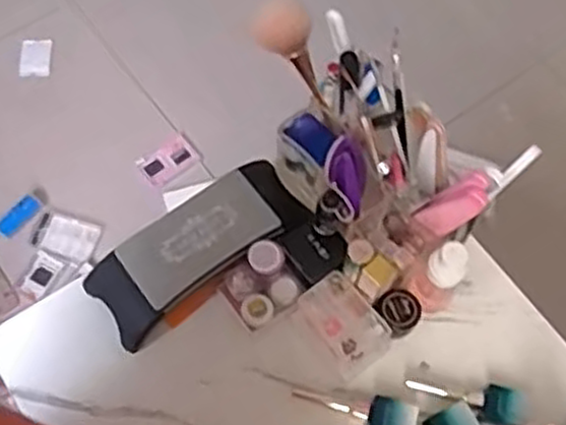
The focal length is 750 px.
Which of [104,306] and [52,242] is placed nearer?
[104,306]

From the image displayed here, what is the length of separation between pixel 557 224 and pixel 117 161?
3.400 ft

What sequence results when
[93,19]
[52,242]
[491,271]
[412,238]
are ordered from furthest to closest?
1. [93,19]
2. [52,242]
3. [491,271]
4. [412,238]

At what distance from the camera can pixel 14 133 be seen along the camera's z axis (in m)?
1.591

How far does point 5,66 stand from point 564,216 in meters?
1.338

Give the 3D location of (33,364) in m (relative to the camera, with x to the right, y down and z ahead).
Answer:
(-0.225, 0.137, 0.669)

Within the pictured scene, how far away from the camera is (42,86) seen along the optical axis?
165.4cm

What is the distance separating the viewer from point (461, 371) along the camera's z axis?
692mm

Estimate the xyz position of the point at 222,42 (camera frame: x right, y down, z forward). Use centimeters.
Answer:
(-13.0, -36.3, 159.9)

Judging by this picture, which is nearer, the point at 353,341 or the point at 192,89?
the point at 353,341

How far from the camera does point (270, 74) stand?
154.8 centimetres

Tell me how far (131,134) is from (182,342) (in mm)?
993

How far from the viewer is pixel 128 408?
667 mm

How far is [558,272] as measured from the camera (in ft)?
5.836

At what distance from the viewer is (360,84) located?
0.674m

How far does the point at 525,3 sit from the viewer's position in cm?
195.1

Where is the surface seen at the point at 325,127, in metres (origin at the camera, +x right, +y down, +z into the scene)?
(0.041, -0.081, 0.720)

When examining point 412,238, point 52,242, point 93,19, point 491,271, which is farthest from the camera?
point 93,19

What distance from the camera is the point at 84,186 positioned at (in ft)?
5.155

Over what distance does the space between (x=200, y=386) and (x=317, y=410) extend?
0.352 feet

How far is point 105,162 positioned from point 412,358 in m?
1.051

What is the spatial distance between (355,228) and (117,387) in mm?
259

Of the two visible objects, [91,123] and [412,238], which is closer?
[412,238]
